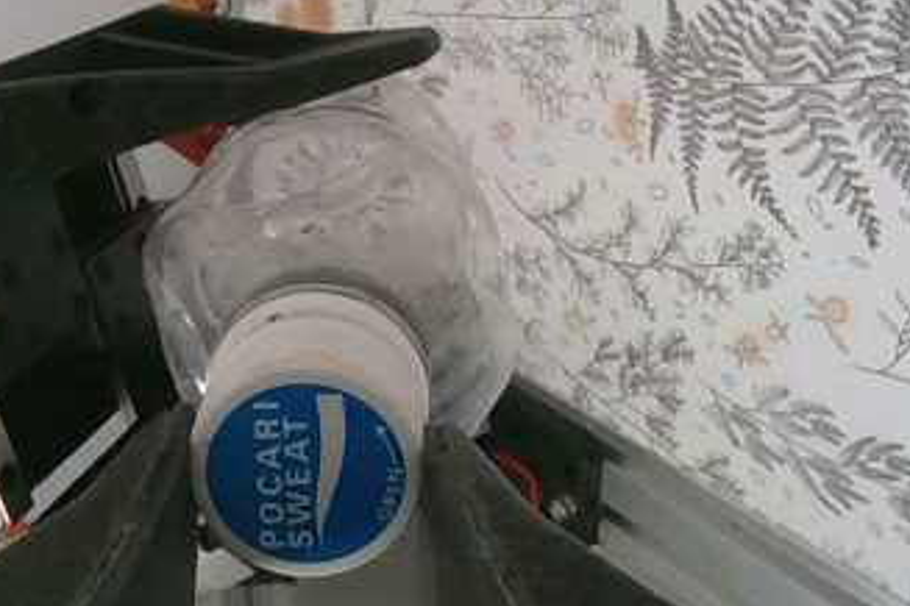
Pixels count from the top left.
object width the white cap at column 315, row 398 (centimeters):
3
